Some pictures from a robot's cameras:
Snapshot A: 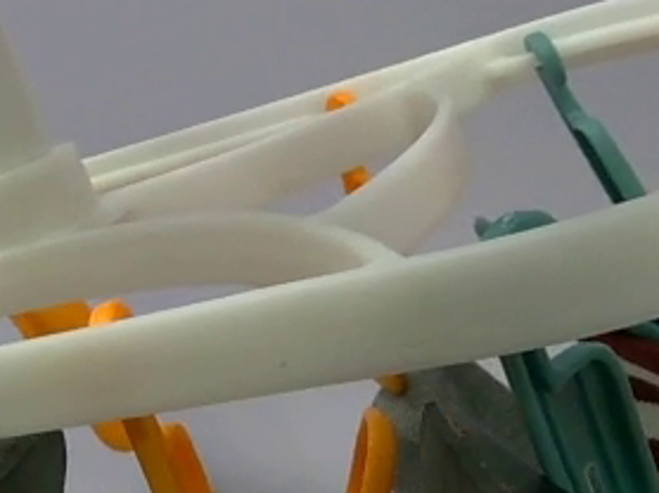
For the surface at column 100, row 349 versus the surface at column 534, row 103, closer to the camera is the surface at column 100, row 349.
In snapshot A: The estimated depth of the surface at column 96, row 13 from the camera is sixty-three centimetres.
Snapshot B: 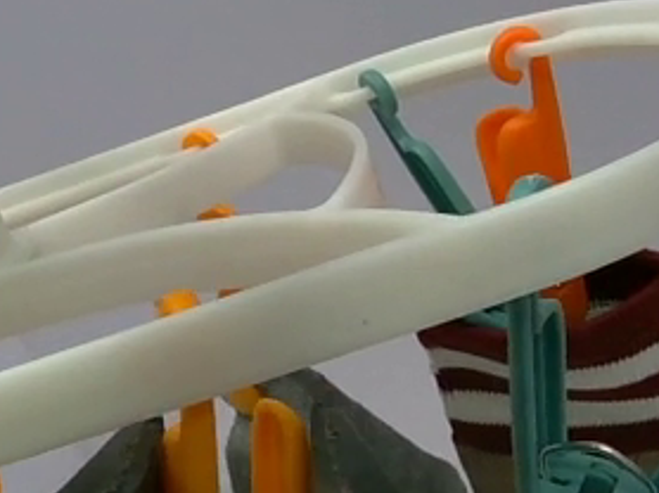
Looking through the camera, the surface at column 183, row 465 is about thirteen centimetres away.
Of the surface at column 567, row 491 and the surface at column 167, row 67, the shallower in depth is the surface at column 567, row 491.
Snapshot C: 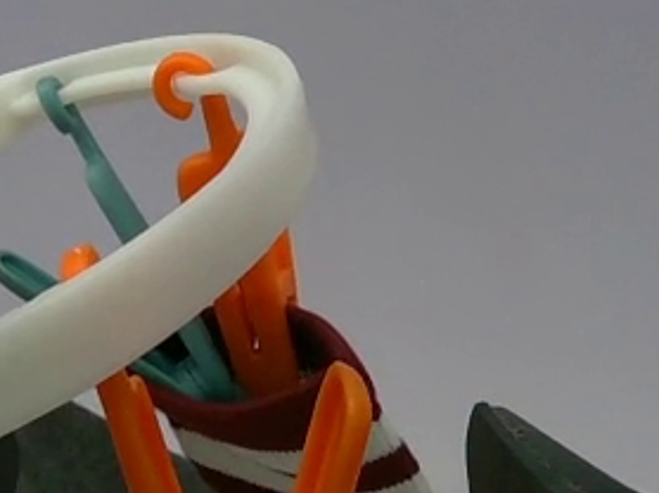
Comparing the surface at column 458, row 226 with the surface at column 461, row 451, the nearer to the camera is the surface at column 458, row 226.
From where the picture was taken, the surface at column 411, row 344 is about fifty-four centimetres away.
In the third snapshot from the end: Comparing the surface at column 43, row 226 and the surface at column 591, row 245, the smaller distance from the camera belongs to the surface at column 591, row 245.
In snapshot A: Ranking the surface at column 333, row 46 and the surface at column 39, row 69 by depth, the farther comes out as the surface at column 39, row 69.
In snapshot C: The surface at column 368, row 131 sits forty-eight centimetres from the camera.
